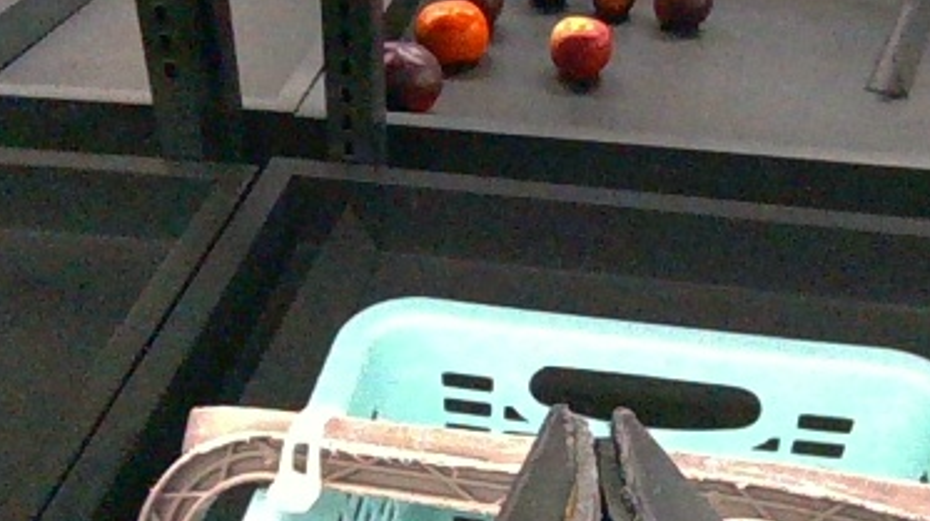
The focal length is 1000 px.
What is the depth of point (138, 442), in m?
0.59
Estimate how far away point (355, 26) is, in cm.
80.8
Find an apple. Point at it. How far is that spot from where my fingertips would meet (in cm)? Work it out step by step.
Where the fingertips would meet: pixel (586, 435), depth ≈ 10.2 cm
Apple: pixel (579, 41), depth ≈ 123.8 cm
Forward = object depth − fingertip depth = 123.8 − 10.2 = 113.6 cm
Right of the fingertips ≈ 9.1 cm
Down from the fingertips ≈ -25.1 cm
Straight-line distance = √(forward² + right² + down²) = √(113.6² + 9.1² + (-25.1)²) = 116.7 cm
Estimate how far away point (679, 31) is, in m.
1.41
